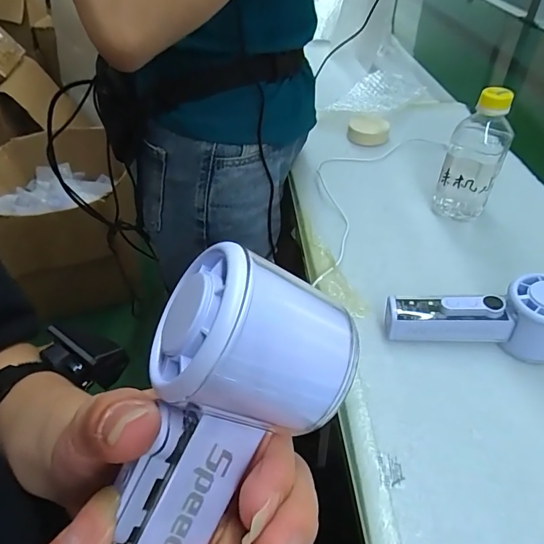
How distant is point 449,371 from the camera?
34.7 cm

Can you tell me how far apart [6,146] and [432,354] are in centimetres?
163.6

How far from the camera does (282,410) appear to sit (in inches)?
5.82

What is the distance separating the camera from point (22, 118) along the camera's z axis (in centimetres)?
159.8

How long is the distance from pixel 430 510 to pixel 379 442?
0.053 meters

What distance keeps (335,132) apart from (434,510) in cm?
52.9

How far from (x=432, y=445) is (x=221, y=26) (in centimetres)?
41.8

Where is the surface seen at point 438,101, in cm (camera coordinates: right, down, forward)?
(29.2, -29.9, 71.9)

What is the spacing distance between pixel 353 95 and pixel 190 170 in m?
0.420

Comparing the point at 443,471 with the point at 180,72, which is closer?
the point at 443,471

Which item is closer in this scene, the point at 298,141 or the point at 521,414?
the point at 521,414

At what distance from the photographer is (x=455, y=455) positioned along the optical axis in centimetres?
30.0

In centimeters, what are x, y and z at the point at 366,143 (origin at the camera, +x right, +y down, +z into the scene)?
(14.5, -19.6, 62.6)

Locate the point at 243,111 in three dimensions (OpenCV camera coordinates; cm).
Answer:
(-3.1, -17.6, 44.9)

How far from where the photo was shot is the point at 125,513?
139 millimetres

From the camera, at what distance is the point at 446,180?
47.0 centimetres

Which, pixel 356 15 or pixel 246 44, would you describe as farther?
pixel 356 15

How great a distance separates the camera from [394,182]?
0.578 meters

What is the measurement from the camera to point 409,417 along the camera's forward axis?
0.321m

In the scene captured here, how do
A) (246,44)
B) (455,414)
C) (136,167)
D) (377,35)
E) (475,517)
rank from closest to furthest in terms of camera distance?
(475,517), (455,414), (246,44), (136,167), (377,35)

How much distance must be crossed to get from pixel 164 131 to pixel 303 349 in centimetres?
39.2

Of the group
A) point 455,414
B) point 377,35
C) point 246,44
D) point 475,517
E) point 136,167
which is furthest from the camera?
point 377,35

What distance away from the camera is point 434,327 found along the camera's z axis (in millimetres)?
353
